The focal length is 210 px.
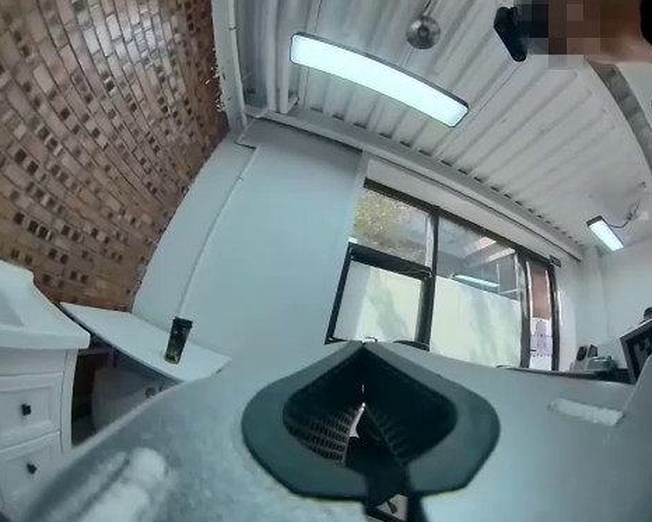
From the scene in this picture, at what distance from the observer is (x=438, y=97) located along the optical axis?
93.2 cm

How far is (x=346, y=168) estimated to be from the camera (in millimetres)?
1780

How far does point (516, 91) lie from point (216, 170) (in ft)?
8.22

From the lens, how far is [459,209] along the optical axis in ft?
6.69

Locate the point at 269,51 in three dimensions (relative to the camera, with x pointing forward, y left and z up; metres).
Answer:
(1.058, 0.453, 1.426)

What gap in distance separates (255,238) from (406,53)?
5.747ft

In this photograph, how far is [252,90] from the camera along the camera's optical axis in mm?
1687

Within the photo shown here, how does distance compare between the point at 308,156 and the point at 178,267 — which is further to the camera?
the point at 308,156

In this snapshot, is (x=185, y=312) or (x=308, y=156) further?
(x=308, y=156)

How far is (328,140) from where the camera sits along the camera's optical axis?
1.84 meters

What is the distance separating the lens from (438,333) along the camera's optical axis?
181.9cm

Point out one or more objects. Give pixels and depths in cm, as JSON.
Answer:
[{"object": "bottle", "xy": [178, 339], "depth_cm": 82.0}]

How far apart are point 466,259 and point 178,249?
108.09 inches

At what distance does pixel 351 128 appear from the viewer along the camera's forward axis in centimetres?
176.8

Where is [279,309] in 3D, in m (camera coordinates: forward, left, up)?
(1.409, 0.314, -0.327)

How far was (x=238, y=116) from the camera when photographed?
173.2cm

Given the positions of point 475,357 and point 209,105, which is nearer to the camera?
point 209,105

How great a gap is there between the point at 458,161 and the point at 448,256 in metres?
1.03
